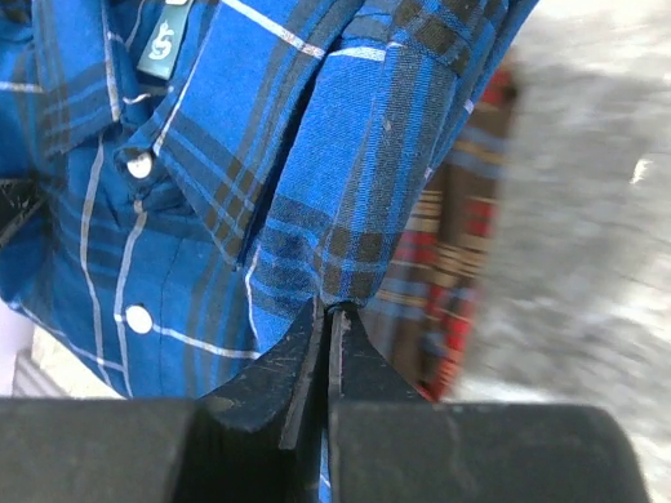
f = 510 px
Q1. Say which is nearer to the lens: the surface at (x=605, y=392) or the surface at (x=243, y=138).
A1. I'd say the surface at (x=243, y=138).

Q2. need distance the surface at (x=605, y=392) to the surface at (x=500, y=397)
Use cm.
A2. Somewhere around 5.6 cm.

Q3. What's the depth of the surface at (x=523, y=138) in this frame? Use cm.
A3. Approximately 26.8 cm.

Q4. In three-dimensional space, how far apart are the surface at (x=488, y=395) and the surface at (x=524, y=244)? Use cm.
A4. 8.9 cm or so.

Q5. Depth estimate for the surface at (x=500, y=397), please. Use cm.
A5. Looks like 28.4 cm.

